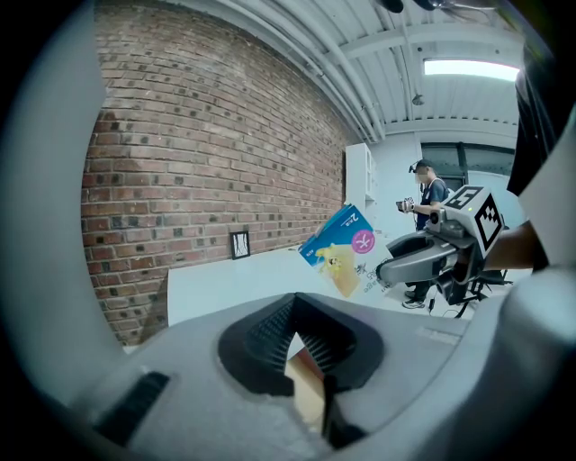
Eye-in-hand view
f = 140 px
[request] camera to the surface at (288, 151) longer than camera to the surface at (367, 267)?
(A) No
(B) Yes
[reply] B
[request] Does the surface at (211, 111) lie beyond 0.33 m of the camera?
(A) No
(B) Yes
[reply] B
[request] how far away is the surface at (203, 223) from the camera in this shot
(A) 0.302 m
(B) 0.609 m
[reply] B
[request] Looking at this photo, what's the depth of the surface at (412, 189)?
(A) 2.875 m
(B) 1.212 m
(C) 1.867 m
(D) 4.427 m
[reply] C
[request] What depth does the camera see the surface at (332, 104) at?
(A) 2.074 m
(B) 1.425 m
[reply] B
